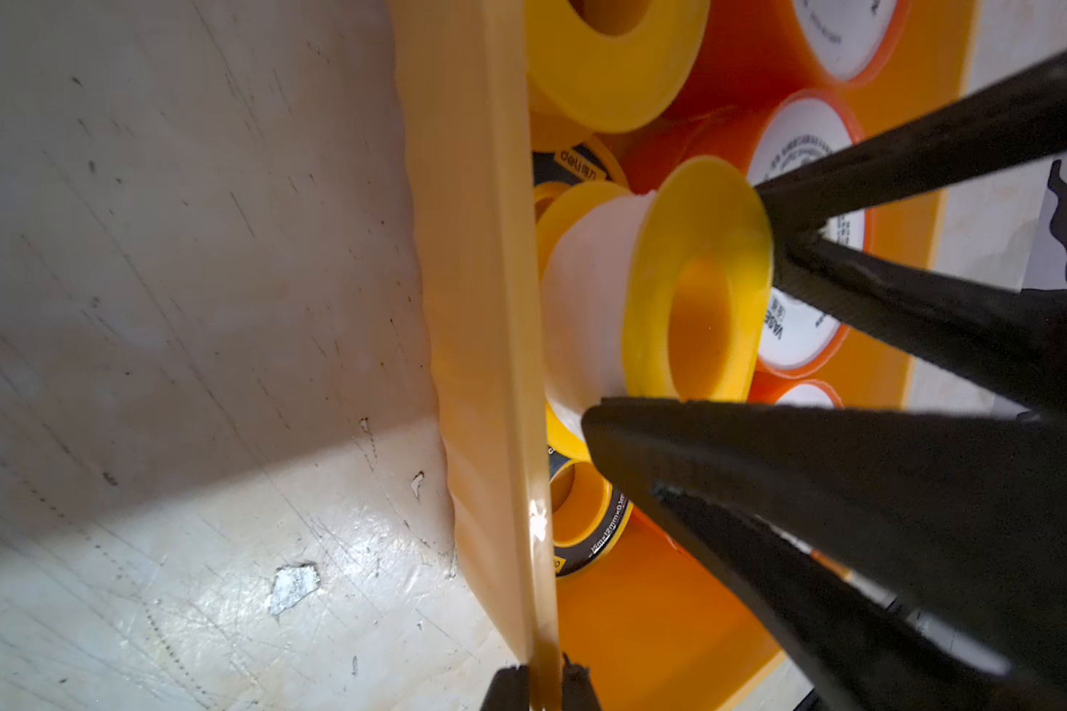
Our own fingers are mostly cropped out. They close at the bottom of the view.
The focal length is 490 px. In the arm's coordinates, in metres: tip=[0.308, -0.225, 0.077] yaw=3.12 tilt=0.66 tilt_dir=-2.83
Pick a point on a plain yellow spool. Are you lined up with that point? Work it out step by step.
Plain yellow spool: at (610, 56)
Where the gripper would land if it went straight down: (409, 555)
Gap right in the picture ~ 0.030 m
Gap up in the picture ~ 0.112 m
Picture right, in the arm's axes = (cos(yaw), sin(yaw)) = (cos(3.12), sin(3.12)) = (-1.000, 0.022)
Picture up, in the arm's axes = (-sin(yaw), cos(yaw)) = (-0.022, -1.000)
Move = gap right * picture right + gap up * picture up = 0.030 * (-1.000, 0.022) + 0.112 * (-0.022, -1.000) = (-0.032, -0.111) m
Goal = tip + move = (0.308, -0.225) + (-0.032, -0.111) = (0.276, -0.336) m
Distance to move = sqrt((-0.032)**2 + (-0.111)**2) = 0.116 m
Lined up (within 0.02 m)? 0.116 >= 0.02, so no
